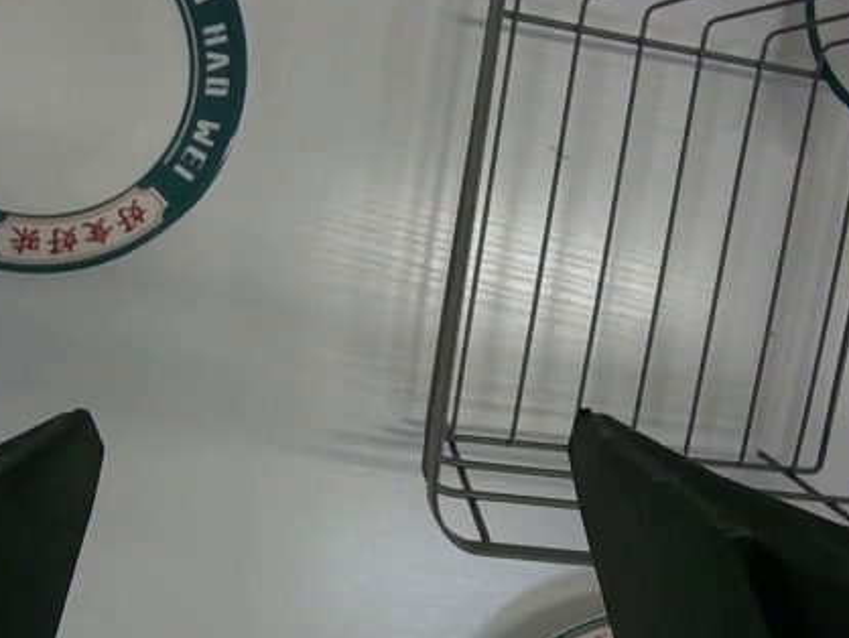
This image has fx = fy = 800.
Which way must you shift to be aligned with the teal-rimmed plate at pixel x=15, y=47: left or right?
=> Left.
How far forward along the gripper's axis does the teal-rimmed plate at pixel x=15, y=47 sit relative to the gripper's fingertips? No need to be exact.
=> Around 230 millimetres.
